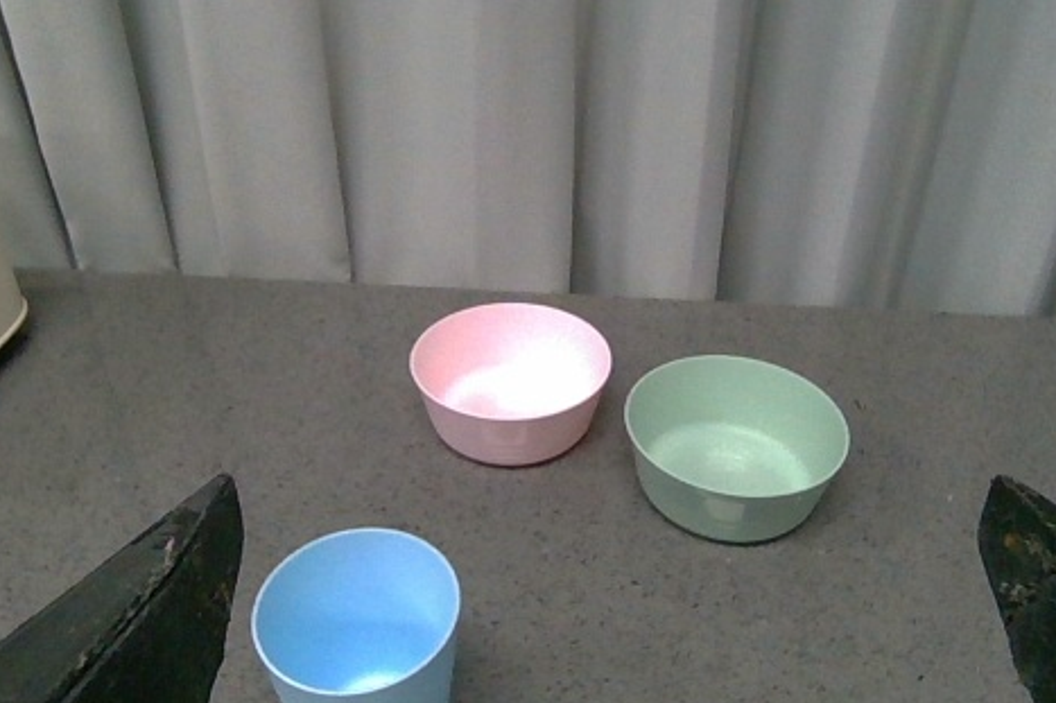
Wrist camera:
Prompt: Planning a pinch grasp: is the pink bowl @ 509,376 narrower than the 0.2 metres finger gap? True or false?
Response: True

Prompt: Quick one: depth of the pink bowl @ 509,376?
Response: Approximately 58.6 centimetres

